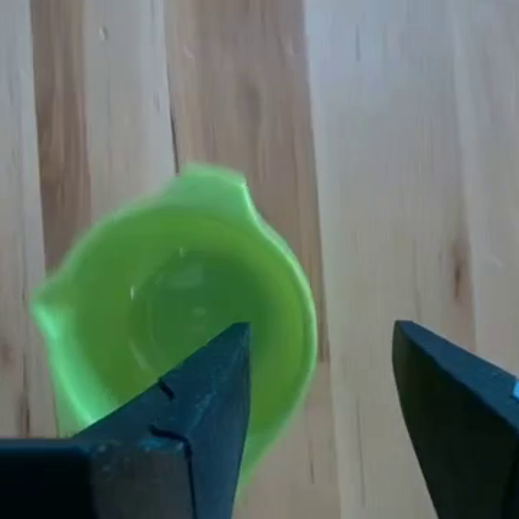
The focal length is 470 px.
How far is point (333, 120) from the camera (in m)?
0.143
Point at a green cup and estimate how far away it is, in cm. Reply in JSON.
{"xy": [180, 268], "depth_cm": 13.5}
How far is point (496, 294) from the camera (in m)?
0.139
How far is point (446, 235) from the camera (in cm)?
14.0
